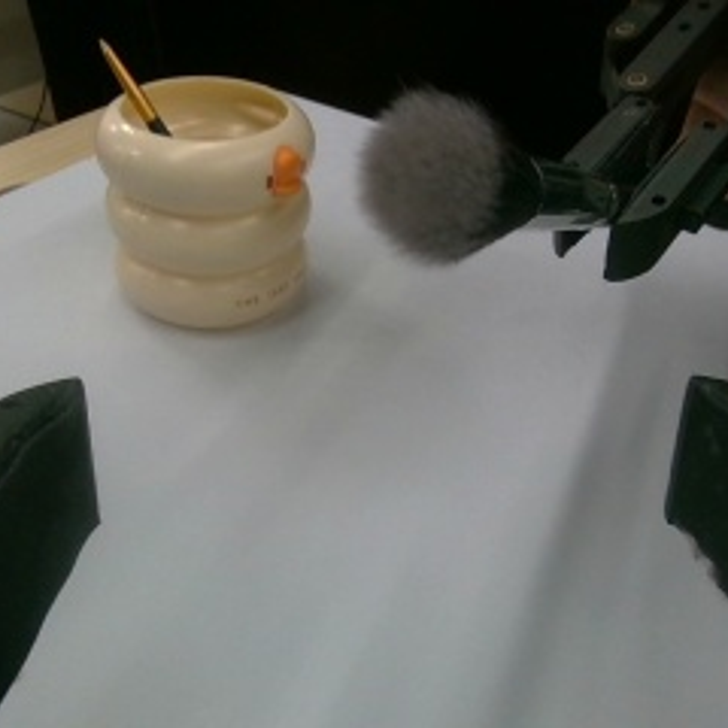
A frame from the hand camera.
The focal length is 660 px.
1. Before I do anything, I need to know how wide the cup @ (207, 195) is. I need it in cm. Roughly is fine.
9 centimeters
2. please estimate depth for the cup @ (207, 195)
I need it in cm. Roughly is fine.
28 centimeters
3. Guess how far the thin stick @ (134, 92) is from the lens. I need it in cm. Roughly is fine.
31 centimeters
